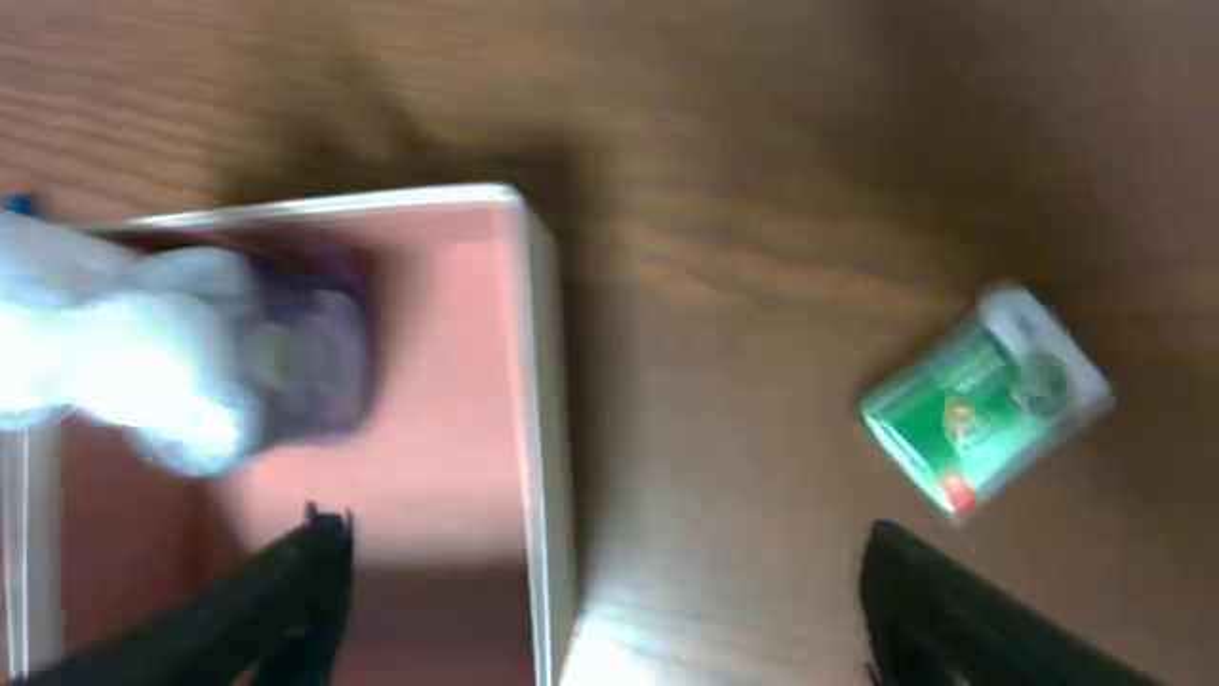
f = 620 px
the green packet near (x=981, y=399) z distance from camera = 26 centimeters
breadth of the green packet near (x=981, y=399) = 6 centimeters
